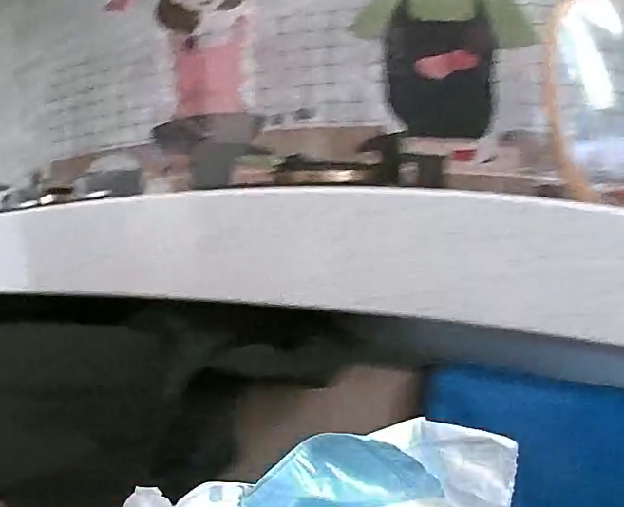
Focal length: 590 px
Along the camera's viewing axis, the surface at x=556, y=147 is 621 mm out.
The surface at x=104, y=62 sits 1040 mm from the camera.
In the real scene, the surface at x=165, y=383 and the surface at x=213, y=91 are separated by 774 mm, point to point.
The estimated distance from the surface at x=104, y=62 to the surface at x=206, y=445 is 965 mm.
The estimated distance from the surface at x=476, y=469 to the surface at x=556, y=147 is 600 mm.
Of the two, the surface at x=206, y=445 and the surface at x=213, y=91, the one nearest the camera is the surface at x=206, y=445.
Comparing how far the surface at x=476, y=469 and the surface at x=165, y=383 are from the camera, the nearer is the surface at x=476, y=469.
